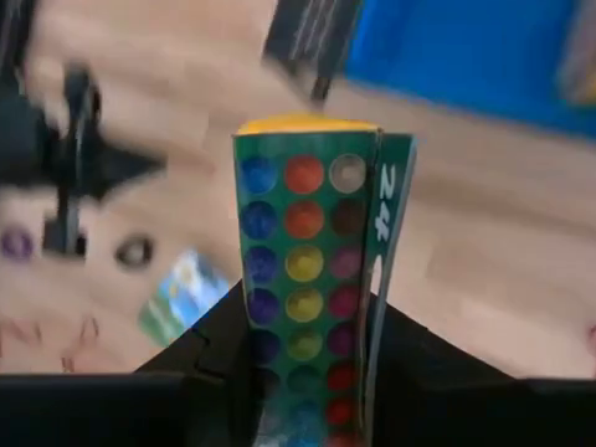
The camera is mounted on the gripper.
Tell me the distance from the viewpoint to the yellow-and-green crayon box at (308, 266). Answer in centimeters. The depth of the yellow-and-green crayon box at (308, 266) is 7.7 cm.
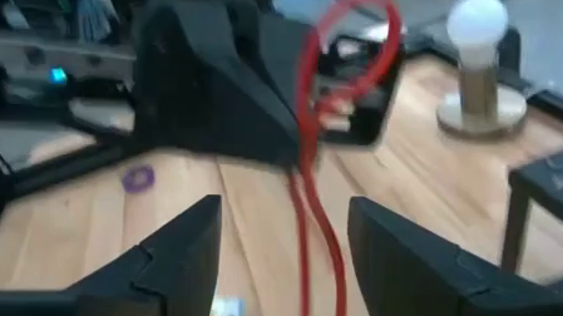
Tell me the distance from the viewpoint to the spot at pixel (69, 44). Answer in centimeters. The depth of the spot at pixel (69, 44) is 14.9 cm.
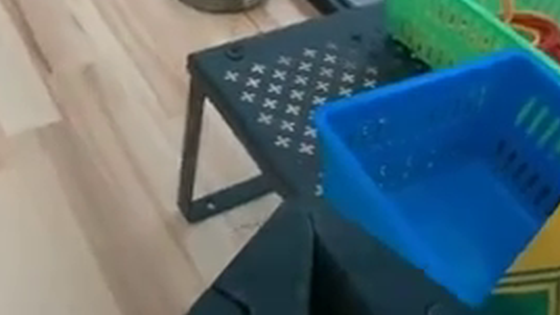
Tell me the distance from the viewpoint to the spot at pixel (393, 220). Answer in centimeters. The depth of the spot at pixel (393, 220) is 22.2 cm.
